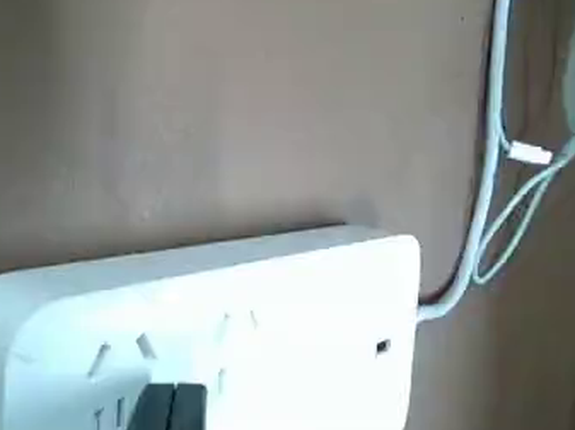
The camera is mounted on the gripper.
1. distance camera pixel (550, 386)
58.8 centimetres.
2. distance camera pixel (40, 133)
15.3 centimetres.
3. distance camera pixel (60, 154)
15.9 centimetres.
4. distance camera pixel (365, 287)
23.7 centimetres.
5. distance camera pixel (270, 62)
22.3 centimetres.
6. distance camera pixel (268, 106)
22.5 centimetres.
